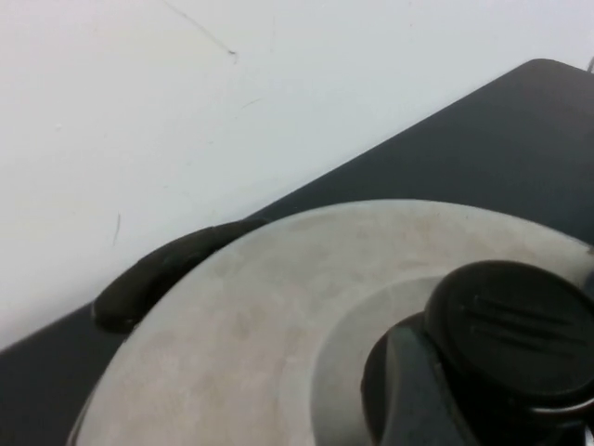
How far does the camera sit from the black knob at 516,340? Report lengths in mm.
114 millimeters

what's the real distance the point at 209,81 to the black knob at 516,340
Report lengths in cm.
29.1 centimeters

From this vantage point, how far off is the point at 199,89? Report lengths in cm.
36.0 centimeters

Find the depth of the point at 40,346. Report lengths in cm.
38.1 centimeters

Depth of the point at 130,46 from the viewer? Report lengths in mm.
310 millimeters

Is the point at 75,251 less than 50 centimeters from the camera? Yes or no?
yes

